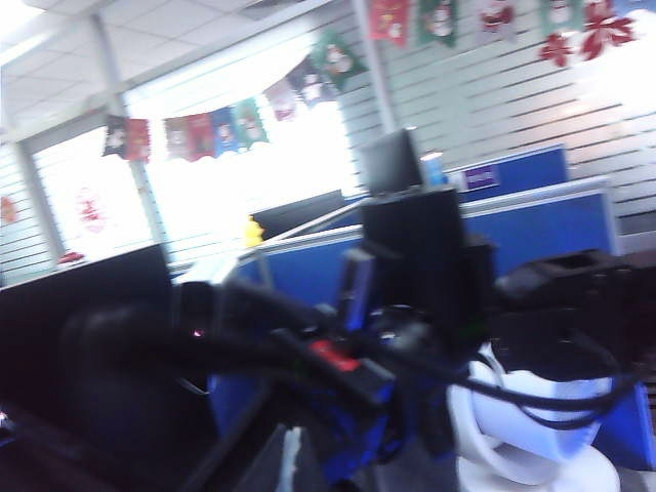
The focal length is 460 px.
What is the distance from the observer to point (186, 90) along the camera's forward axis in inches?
105.02

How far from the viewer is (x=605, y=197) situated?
2.114ft

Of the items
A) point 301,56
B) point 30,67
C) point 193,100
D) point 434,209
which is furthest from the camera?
point 30,67

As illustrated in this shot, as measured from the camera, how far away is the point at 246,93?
2543 mm

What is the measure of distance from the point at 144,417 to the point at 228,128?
2349mm

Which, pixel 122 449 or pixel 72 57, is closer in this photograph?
pixel 122 449

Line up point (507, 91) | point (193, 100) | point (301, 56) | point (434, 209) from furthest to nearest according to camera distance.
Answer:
point (193, 100)
point (301, 56)
point (507, 91)
point (434, 209)

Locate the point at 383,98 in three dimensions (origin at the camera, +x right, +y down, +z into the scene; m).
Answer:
(0.229, -0.724, 2.275)

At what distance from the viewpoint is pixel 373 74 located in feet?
7.45

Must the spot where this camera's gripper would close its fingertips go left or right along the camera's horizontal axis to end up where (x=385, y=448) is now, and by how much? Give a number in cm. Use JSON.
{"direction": "right", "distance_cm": 3.1}

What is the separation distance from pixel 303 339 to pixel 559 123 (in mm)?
2143

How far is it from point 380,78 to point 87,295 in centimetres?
207.0

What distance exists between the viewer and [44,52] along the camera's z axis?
2929mm

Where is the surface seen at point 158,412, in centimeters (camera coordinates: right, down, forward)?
(-18.6, 17.2, 48.6)

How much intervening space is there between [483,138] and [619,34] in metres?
0.65

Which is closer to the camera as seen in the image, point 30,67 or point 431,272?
point 431,272

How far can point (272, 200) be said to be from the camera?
8.619ft

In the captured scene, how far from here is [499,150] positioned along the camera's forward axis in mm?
2132

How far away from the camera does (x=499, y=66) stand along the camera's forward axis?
206.0cm

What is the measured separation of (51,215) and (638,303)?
367.0 cm

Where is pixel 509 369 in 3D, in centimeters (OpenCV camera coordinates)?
(9.3, 6.6, 25.2)

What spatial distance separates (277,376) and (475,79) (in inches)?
85.58

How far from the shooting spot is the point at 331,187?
97.63 inches

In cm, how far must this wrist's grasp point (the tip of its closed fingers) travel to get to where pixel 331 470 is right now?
9.8

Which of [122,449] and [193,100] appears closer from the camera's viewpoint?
[122,449]

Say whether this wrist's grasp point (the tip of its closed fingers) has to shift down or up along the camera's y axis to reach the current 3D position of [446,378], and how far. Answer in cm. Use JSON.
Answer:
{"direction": "down", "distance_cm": 2.8}

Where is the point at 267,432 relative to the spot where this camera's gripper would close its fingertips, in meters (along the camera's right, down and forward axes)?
(-0.018, 0.035, 0.089)
